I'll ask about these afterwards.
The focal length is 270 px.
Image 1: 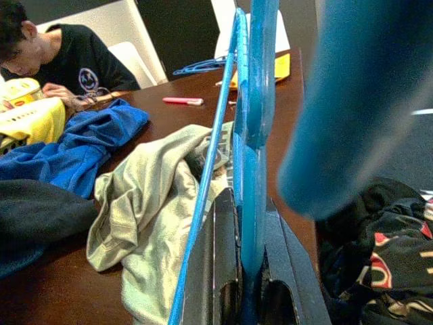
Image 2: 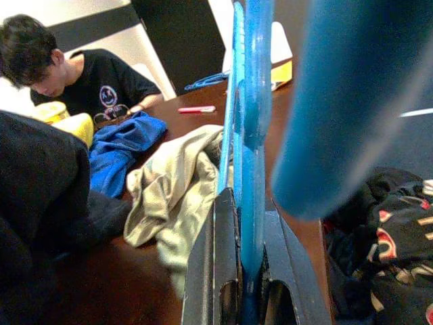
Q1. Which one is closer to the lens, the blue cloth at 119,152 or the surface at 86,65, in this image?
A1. The blue cloth at 119,152

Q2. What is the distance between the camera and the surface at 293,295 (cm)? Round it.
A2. 6 cm

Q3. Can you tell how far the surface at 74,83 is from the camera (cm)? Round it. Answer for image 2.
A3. 105 cm

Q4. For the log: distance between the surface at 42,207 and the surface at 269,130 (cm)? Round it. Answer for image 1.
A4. 30 cm

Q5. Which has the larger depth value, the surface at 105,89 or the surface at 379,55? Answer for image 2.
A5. The surface at 105,89

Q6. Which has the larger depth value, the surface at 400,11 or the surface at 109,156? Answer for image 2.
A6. The surface at 109,156

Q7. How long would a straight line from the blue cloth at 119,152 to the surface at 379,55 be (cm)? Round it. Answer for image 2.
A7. 46 cm

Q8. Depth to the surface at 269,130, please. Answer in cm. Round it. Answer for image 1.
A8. 7 cm

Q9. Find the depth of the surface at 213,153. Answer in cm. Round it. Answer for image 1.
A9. 13 cm

